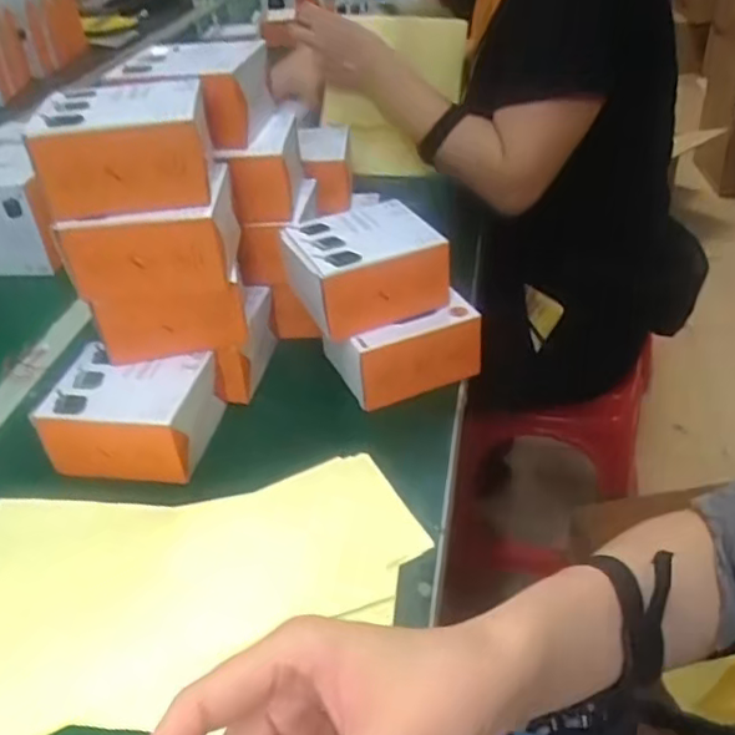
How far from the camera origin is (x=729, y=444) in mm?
1656

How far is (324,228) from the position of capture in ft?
2.02

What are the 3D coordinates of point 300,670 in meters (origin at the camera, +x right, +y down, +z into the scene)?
(-0.024, 0.111, 0.269)

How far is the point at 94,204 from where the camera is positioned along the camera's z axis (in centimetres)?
51.9

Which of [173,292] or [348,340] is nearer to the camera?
[173,292]

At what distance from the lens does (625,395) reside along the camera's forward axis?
1.09 meters

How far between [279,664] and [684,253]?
1.00m

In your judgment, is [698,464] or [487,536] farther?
[698,464]

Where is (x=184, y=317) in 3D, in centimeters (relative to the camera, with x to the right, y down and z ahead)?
(-14.2, -3.9, 57.3)

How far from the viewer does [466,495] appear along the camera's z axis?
1.38 m

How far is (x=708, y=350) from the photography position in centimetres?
173.3

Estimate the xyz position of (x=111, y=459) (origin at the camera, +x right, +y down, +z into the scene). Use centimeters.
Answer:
(-19.7, 7.0, 56.4)

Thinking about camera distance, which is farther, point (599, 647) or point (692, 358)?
point (692, 358)

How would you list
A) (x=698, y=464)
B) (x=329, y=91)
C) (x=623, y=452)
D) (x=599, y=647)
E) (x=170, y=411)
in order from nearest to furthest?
1. (x=599, y=647)
2. (x=170, y=411)
3. (x=329, y=91)
4. (x=623, y=452)
5. (x=698, y=464)

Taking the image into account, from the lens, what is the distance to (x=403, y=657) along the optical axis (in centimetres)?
28.2

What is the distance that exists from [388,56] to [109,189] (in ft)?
1.22

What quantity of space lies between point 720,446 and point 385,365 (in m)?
1.29

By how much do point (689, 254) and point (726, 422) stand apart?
2.394 feet

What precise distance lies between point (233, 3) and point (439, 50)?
3.719 feet

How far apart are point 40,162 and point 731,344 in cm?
169.7

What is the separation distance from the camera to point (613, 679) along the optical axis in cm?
35.4

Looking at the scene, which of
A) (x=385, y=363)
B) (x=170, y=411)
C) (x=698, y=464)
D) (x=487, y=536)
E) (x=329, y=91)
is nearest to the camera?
(x=170, y=411)

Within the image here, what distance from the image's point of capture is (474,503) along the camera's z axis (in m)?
1.39
